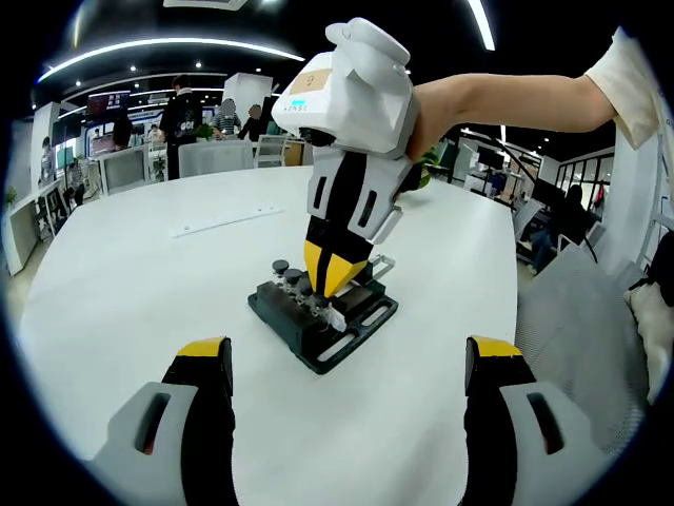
Of the vise seen at (x=321, y=317) and the spot at (x=244, y=94), the one sitting further away is the spot at (x=244, y=94).
The spot at (x=172, y=174) has a depth from the camera of 61.0 inches.
Measured point to point, the vise seen at (x=321, y=317) and the spot at (x=314, y=376) are 2.4 inches apart.
The spot at (x=278, y=288) sits 9.0 inches from the camera.
Relative to the camera, the spot at (x=314, y=376) sits at a depth of 7.3 inches.
Of the spot at (x=337, y=358) and the spot at (x=157, y=222), the shallower in depth is the spot at (x=337, y=358).
In camera coordinates, the spot at (x=382, y=334) has a depth of 9.7 inches.
The actual distance between the spot at (x=172, y=174) and the spot at (x=382, y=334) is close to 88.5 inches.
